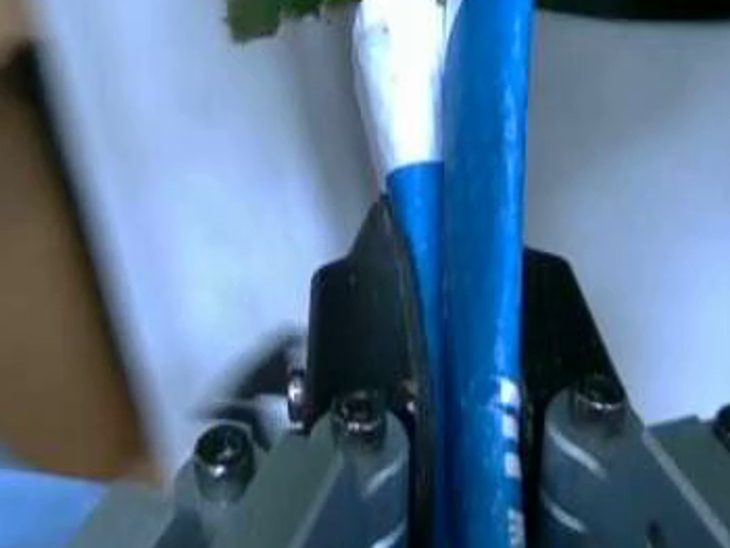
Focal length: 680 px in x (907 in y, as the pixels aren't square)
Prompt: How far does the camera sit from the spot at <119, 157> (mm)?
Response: 517 millimetres.

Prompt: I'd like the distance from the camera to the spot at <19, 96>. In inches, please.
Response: 24.1 inches.

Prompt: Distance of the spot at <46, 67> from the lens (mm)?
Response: 546 millimetres.

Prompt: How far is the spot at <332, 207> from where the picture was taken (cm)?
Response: 60.1 centimetres.

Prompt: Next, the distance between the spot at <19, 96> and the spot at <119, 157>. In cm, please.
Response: 17.1 centimetres.

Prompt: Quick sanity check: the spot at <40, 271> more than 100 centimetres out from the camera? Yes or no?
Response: No.

